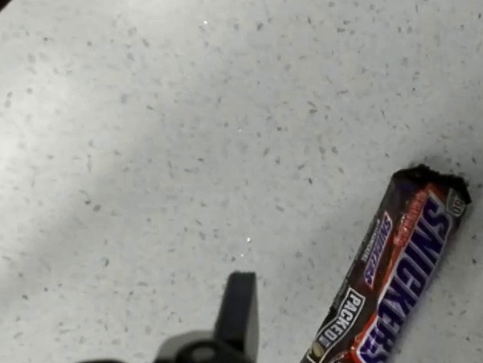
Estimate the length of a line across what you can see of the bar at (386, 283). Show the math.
Actual span ≈ 3.1 cm
Edge pixels: (350, 265), (418, 300)
Span in the image = √((418 − 350)² + (300 − 265)²) = 76 px
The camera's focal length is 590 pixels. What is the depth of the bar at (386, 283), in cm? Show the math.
Distance = focal length × actual span / span in the image = 590 × 3.1 / 76 = 24.1 cm
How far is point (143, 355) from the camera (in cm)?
26.1
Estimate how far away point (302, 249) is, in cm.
26.2
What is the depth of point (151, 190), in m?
0.249
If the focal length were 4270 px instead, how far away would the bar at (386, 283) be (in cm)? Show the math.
Distance = focal length × actual span / span in the image = 4270 × 3.1 / 76 = 174.2 cm
